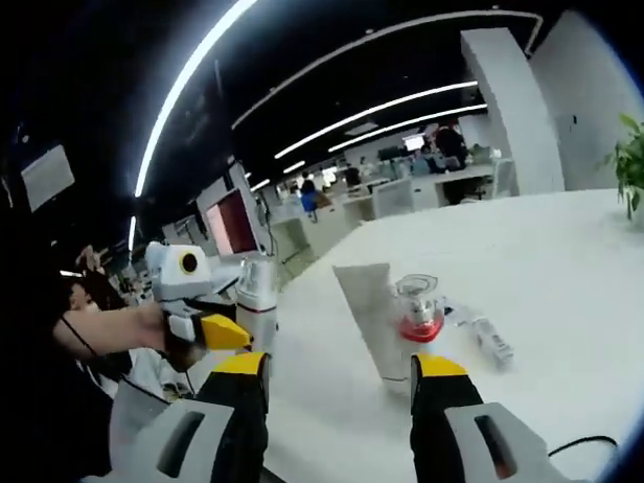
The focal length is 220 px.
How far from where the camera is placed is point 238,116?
3.123 m

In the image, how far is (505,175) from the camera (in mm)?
1326

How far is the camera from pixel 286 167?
5.163 meters

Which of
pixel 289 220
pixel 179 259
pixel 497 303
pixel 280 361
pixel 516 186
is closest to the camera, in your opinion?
pixel 179 259

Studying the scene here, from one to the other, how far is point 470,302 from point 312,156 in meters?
5.254

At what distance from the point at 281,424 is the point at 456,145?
4635 mm

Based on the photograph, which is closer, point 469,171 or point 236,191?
point 236,191

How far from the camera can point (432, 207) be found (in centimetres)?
219.2

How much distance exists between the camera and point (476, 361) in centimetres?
21.3

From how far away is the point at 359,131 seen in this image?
15.523 feet

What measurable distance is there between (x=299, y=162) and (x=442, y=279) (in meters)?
5.176

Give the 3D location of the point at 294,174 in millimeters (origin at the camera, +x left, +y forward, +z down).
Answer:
(685, 5208, -1657)

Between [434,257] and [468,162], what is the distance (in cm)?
355.9

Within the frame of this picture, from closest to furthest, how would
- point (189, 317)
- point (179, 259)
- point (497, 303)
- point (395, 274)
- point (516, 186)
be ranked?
point (189, 317) < point (179, 259) < point (497, 303) < point (395, 274) < point (516, 186)

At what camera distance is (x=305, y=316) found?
1.707 feet

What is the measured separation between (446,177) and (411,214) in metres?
1.638

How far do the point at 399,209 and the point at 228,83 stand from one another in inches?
105.62

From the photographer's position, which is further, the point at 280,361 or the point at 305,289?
the point at 305,289

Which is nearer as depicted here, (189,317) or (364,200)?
(189,317)

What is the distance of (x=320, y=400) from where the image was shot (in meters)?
0.261

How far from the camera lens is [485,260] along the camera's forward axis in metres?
0.424

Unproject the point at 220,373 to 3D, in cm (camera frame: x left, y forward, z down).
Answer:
(4.6, 7.7, 5.8)

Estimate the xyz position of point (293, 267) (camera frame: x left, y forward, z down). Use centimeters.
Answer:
(46.3, 350.9, 41.0)
